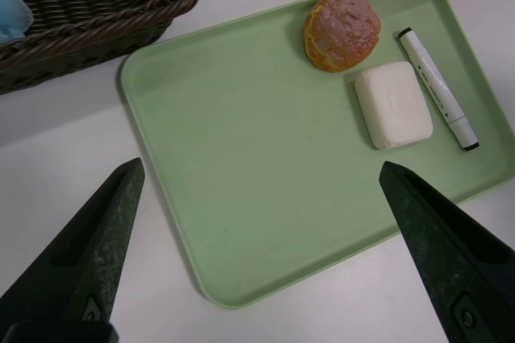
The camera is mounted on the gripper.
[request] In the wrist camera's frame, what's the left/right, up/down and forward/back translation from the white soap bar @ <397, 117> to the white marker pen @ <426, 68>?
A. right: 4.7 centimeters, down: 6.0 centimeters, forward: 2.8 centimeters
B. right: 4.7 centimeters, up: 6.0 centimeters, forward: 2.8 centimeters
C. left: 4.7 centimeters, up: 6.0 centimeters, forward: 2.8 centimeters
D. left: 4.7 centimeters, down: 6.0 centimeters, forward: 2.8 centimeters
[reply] B
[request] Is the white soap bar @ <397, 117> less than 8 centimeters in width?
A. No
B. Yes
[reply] B
